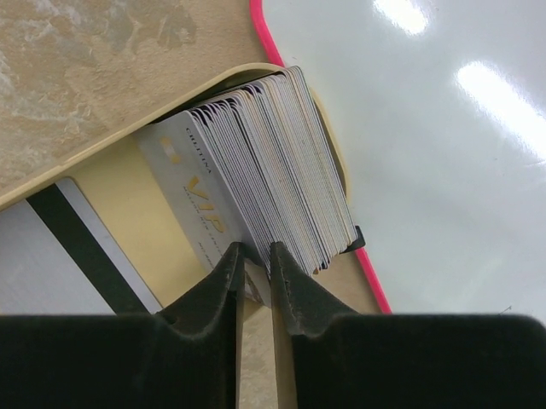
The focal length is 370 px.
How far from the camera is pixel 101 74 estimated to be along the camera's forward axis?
160 millimetres

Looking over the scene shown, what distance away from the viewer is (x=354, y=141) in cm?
19.7

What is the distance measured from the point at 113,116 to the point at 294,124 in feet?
0.272

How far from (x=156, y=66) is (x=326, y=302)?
140 mm

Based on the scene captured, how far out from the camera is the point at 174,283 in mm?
188

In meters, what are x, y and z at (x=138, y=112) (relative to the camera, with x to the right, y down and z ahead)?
(-0.063, -0.043, 0.171)

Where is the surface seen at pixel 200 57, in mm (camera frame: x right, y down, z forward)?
(-36, -73, 182)

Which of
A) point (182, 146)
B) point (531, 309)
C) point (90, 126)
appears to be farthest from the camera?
point (531, 309)

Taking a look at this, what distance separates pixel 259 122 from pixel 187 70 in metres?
0.065

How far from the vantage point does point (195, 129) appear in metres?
0.129

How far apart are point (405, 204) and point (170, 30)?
15.2cm

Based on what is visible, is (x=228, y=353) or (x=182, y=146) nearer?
(x=228, y=353)

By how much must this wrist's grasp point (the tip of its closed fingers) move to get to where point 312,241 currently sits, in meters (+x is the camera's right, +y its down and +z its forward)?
(0.024, -0.002, 0.013)

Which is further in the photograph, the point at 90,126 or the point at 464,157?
the point at 464,157

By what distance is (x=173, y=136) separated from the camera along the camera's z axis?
0.465 feet

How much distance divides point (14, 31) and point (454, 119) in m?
0.197

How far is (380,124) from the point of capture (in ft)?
0.627

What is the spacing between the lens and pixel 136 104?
0.558 feet

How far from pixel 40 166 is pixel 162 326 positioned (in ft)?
0.489

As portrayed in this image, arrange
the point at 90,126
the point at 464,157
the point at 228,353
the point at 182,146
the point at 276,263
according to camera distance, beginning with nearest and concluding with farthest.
the point at 228,353 → the point at 276,263 → the point at 182,146 → the point at 90,126 → the point at 464,157

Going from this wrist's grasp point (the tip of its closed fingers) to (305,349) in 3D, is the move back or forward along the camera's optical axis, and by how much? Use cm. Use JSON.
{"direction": "back", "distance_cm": 10.5}

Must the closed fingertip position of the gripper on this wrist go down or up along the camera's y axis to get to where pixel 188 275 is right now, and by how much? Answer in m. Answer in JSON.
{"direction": "down", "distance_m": 0.020}

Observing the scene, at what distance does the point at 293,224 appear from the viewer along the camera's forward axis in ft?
0.511

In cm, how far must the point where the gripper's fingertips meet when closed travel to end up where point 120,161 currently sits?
7.5

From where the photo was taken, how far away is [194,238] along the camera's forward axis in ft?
0.592

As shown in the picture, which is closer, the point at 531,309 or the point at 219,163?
the point at 219,163

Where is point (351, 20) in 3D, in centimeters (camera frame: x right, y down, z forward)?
(3.6, -8.4, 17.1)
